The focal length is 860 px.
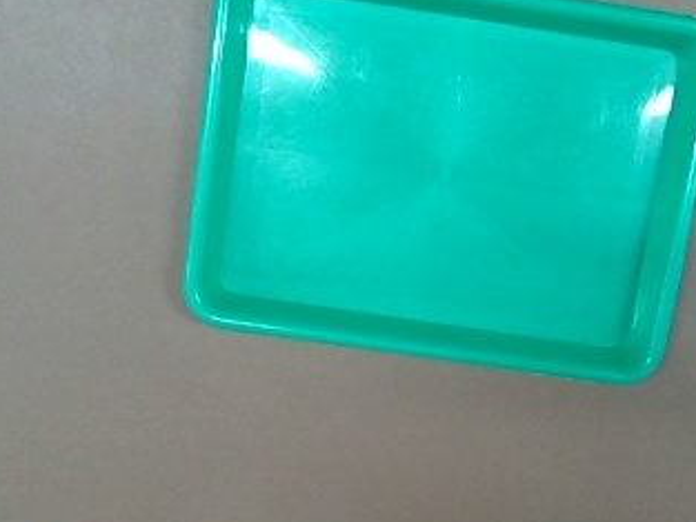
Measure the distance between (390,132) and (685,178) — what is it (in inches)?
8.07

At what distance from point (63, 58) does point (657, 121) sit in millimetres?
410

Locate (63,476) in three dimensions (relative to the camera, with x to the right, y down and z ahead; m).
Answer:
(-0.212, 0.161, 0.648)

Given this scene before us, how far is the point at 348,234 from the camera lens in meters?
0.61

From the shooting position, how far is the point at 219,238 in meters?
0.61

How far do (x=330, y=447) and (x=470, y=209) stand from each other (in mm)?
203

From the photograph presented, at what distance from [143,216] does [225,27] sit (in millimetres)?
143

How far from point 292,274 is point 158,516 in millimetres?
213

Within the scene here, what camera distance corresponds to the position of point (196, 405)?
25.04 inches

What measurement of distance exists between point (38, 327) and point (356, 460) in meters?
0.25

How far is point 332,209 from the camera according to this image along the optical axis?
1.995ft

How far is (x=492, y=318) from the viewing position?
61.7cm

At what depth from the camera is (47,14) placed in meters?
0.59

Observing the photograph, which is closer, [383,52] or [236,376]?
[383,52]

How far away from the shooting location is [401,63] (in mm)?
590

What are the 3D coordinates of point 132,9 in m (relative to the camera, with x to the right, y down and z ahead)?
(-0.145, -0.169, 0.590)

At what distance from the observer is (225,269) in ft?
2.02

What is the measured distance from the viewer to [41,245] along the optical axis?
24.39 inches

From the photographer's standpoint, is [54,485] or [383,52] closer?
[383,52]

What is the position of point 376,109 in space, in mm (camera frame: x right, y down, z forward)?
(21, -104, 596)

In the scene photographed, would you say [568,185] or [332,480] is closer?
[568,185]
